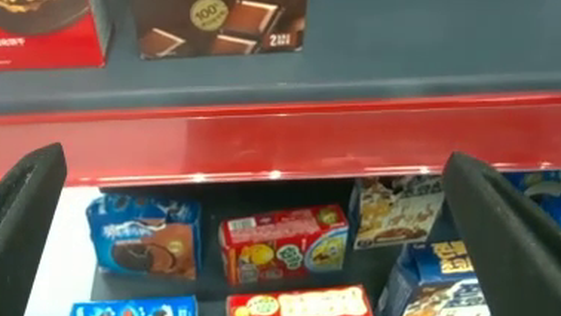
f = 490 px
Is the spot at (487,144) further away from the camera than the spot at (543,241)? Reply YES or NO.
YES.

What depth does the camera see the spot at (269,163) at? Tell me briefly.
About 0.249 metres.

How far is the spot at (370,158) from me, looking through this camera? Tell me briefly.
The depth is 0.255 metres.

